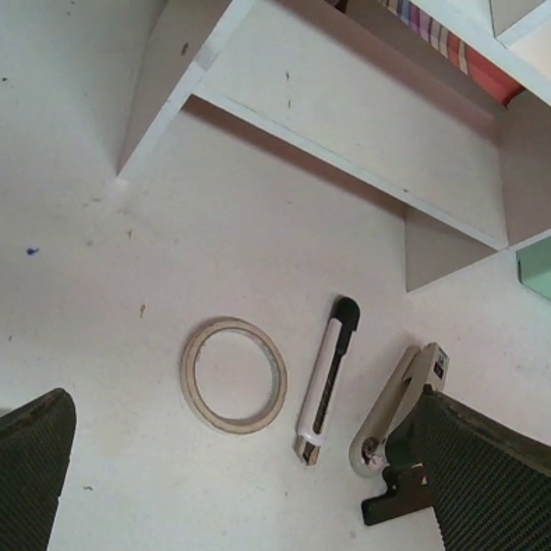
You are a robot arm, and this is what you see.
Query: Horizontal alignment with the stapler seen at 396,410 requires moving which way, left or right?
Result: Should be right.
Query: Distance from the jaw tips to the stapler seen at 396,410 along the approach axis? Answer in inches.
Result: Approx. 7.1 in.
